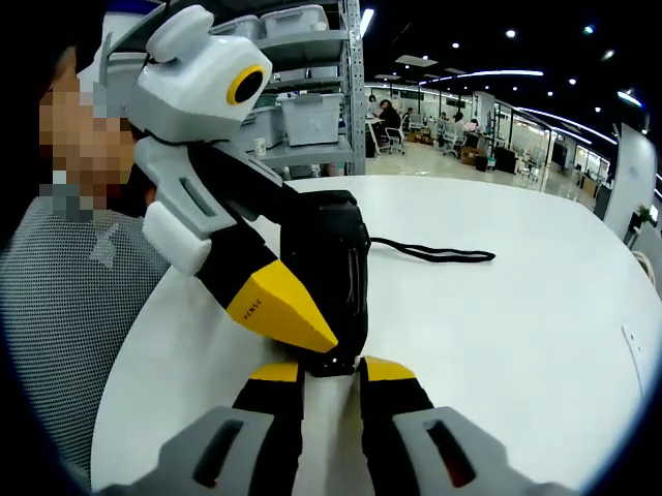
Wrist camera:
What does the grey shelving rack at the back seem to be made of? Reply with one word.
Metal
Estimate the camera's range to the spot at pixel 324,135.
roughly 95 cm
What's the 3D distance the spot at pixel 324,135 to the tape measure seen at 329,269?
roughly 103 cm
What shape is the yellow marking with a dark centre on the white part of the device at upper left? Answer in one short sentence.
It is a round ring.
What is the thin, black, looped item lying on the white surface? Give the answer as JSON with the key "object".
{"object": "cord"}
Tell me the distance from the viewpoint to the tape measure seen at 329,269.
roughly 10 cm
